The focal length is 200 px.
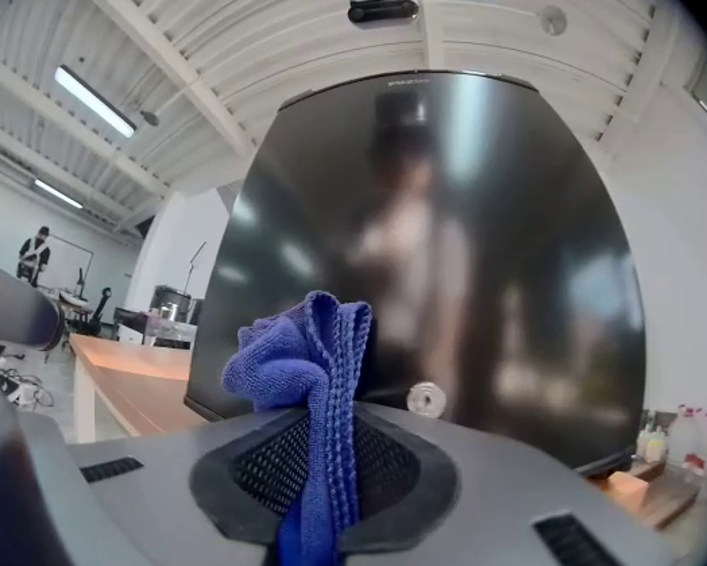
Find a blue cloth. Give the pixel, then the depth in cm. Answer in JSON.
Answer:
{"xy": [309, 373], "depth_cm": 9.4}

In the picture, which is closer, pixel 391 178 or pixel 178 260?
pixel 391 178

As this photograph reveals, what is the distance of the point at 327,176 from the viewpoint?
17.4cm

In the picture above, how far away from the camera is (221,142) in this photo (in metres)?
1.832

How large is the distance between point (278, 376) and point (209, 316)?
0.117 m

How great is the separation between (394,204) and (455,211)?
0.043m

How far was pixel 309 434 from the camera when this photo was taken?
0.082 m

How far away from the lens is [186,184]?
2324mm

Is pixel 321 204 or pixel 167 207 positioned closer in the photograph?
pixel 321 204

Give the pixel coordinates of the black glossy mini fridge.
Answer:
[459,264]

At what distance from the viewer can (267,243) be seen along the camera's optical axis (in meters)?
0.165

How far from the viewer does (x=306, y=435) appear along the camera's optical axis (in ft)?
0.269

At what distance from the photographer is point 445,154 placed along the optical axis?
15.3 centimetres

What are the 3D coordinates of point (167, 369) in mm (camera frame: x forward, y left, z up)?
(318, 407, -186)

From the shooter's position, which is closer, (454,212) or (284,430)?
(284,430)

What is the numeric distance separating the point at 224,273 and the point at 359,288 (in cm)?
13.1

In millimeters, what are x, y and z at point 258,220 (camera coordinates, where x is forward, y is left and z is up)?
(179, 90, 61)

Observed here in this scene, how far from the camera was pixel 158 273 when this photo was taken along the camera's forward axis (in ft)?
7.118

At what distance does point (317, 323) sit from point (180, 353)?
2.549 feet
